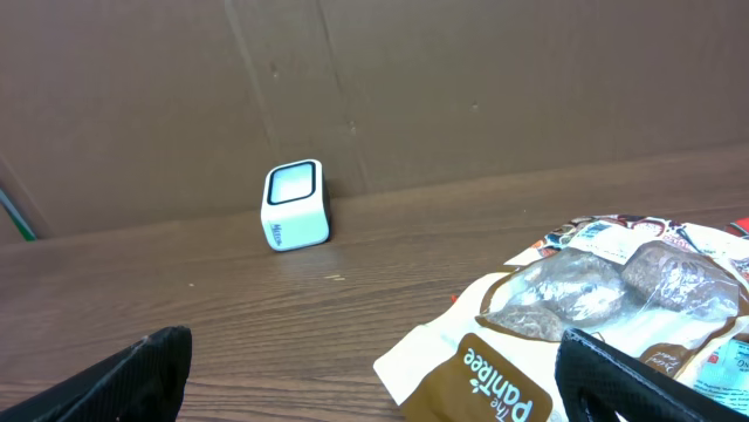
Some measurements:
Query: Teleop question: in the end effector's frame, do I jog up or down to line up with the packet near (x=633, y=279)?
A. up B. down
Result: B. down
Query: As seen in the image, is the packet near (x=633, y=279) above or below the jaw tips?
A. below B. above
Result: B. above
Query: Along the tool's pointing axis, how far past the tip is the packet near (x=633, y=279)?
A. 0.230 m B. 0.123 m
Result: B. 0.123 m
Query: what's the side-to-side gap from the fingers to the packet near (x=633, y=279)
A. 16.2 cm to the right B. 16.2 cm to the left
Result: A. 16.2 cm to the right
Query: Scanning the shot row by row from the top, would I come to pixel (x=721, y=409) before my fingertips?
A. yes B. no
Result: B. no
